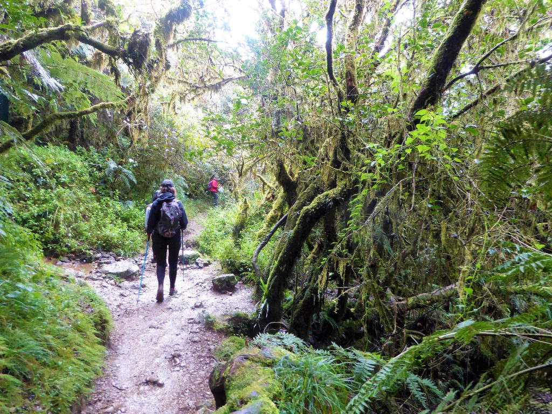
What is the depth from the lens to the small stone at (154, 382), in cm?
350.0
